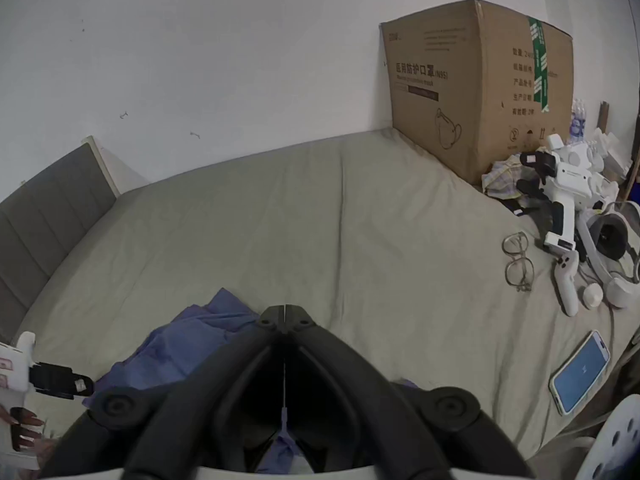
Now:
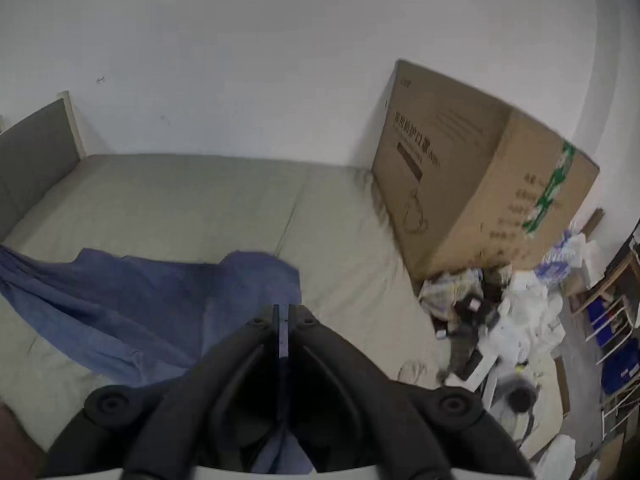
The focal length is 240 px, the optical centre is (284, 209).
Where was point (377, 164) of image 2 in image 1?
[396, 118]
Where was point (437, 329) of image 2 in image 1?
[512, 209]
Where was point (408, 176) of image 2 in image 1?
[427, 105]
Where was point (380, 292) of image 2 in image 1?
[448, 196]
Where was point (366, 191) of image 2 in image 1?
[397, 138]
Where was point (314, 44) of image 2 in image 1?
[307, 31]
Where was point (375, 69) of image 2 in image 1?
[364, 37]
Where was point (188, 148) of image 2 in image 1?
[221, 157]
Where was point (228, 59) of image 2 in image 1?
[238, 64]
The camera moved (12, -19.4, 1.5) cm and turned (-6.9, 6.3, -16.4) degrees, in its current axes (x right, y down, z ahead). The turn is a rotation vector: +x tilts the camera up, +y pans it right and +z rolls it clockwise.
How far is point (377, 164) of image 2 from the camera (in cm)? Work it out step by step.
In image 1: (396, 118)
Lens distortion: too large to triangulate
Depth ≈ 95.5 cm
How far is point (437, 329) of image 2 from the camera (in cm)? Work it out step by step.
In image 1: (512, 209)
Lens distortion: too large to triangulate
Depth ≈ 45.7 cm
